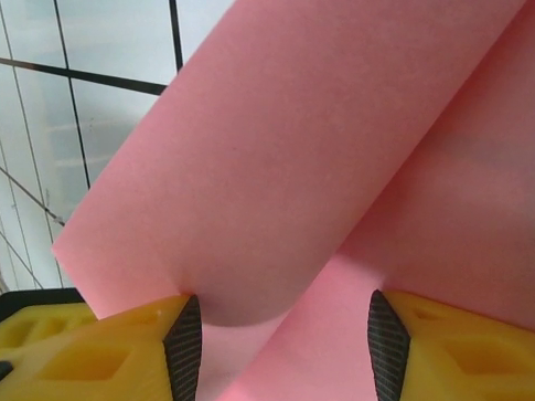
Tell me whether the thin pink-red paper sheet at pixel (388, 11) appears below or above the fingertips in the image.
above
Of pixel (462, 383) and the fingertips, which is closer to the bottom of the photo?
pixel (462, 383)
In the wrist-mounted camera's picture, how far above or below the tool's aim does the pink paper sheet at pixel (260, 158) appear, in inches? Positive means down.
-1.4
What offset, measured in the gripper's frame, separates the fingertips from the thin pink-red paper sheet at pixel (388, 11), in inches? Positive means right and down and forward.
[+0.6, -2.5, -0.1]
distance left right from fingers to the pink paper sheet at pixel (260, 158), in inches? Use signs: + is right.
-0.2
